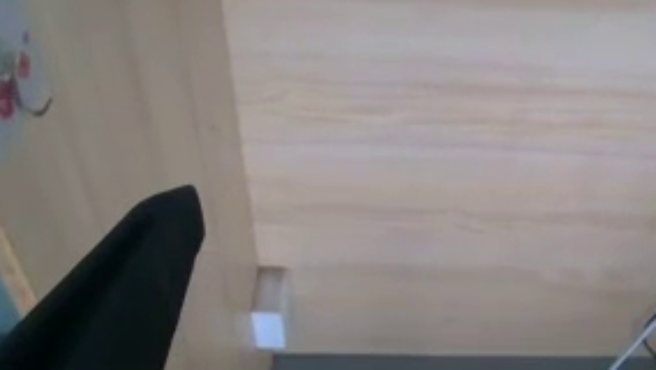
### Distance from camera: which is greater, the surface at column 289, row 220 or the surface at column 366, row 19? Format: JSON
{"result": "surface at column 289, row 220"}

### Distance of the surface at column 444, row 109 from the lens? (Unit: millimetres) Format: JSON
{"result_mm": 883}

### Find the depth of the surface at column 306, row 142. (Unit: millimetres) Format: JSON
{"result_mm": 922}

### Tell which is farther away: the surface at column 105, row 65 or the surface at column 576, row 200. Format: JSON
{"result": "surface at column 576, row 200"}

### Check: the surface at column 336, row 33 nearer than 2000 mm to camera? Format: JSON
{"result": true}

